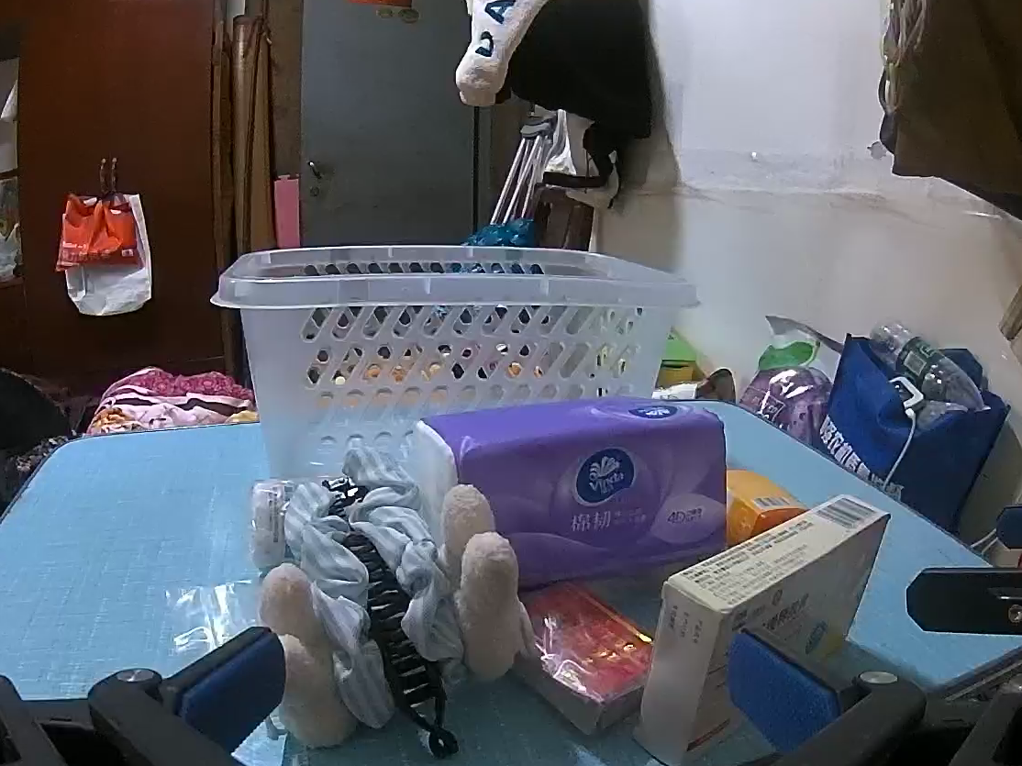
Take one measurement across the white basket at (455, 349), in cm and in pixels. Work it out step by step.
Real size ≈ 25.1 cm
Edge pixels: (250, 367), (670, 327)
Size in the image = sqrt((670 - 250)^2 + (367 - 327)^2) = 422 px
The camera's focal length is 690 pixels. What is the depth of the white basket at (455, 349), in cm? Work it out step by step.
Depth = focal length * real size / size in the image = 690 * 25.1 / 422 = 41.0 cm
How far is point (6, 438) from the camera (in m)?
1.05
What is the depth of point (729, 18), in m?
1.08
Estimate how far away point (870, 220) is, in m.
0.89
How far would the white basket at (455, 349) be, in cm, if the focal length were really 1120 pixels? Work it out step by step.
Depth = focal length * real size / size in the image = 1120 * 25.1 / 422 = 66.6 cm
